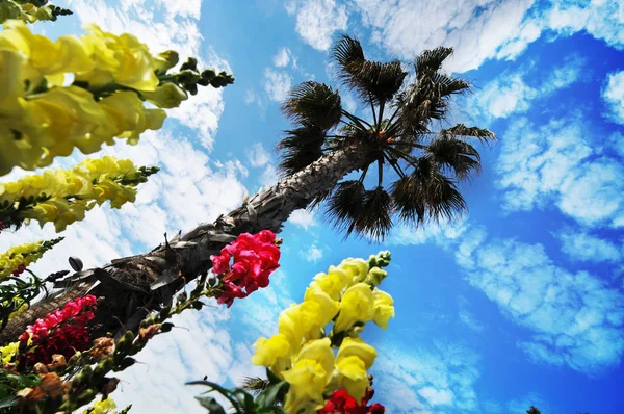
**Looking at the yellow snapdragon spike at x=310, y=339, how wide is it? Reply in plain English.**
I'd say 2.4 inches.

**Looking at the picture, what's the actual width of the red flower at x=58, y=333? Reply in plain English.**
That'd be about 2.0 inches.

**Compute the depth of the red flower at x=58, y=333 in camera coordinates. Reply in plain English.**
The depth is 17.5 inches.

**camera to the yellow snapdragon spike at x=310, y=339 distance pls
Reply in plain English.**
About 10.4 inches.

